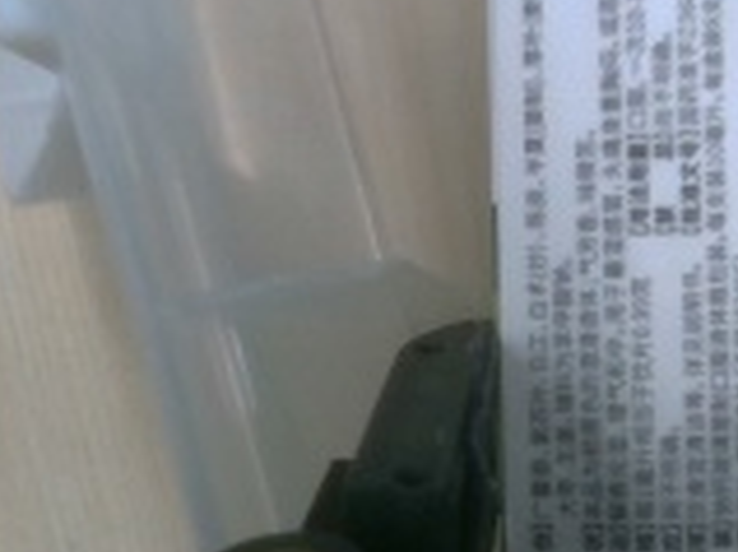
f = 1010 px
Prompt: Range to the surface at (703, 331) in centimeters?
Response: Around 7.7 centimeters.

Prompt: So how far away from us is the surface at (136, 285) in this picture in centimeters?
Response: Maybe 20.8 centimeters.

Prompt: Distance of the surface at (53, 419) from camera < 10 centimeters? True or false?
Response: False.

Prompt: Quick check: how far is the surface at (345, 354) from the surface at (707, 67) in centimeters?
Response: Close to 12.9 centimeters.

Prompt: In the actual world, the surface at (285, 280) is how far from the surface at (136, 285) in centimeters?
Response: Roughly 2.9 centimeters.

